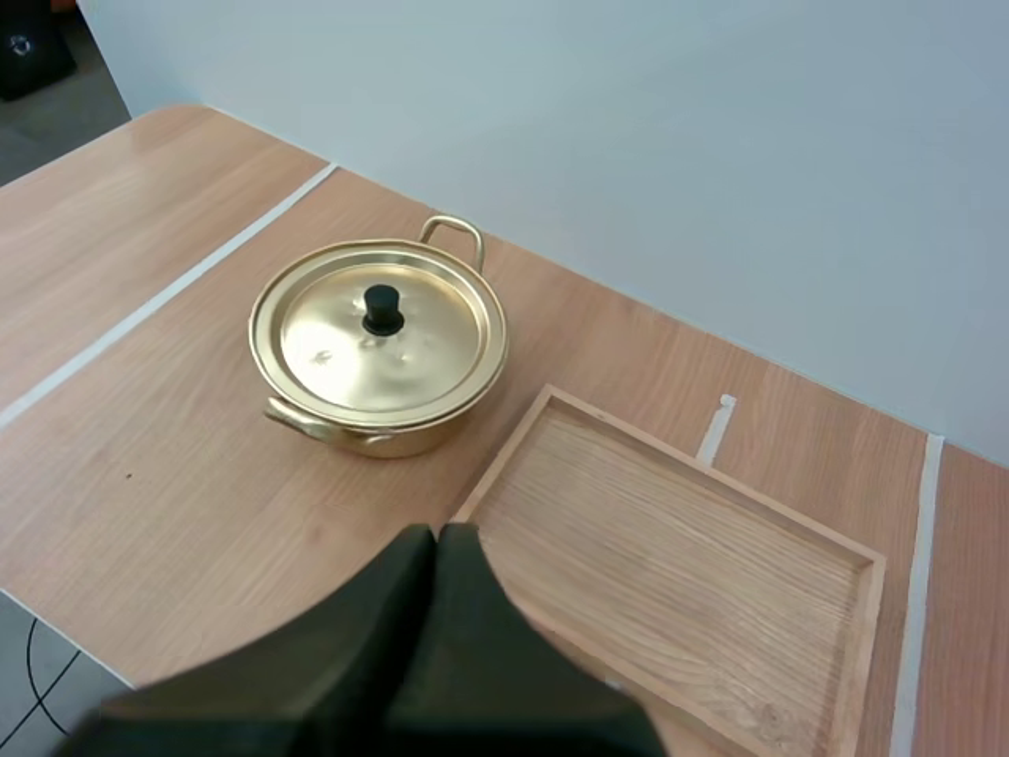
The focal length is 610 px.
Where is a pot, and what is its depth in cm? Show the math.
Pixel: (380, 339)
Edges: (266, 378), (503, 314)
Span in pixels = sqrt((503 - 266)^2 + (378 - 314)^2) = 245 px
Physical span: about 16.3 cm
Distance from the camera = focal length * physical span / span in pixels = 610 * 16.3 / 245 = 40.6 cm
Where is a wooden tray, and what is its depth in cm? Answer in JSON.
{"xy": [678, 535], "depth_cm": 41.6}
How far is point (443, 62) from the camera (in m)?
0.486
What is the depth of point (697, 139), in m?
0.427
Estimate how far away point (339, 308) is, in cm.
41.9
